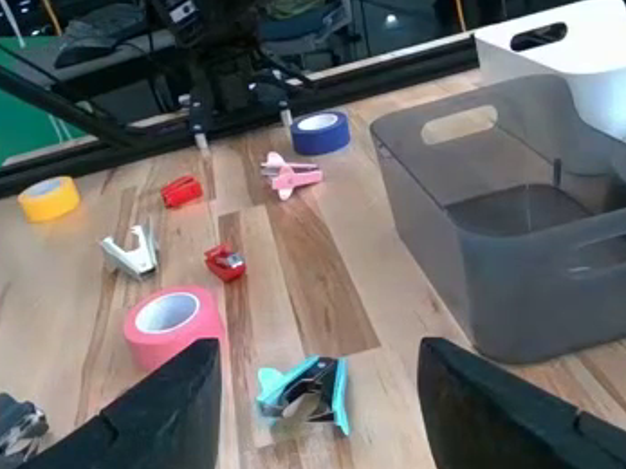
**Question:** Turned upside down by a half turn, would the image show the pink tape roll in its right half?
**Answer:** yes

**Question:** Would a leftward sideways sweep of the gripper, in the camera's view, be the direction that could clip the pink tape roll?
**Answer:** yes

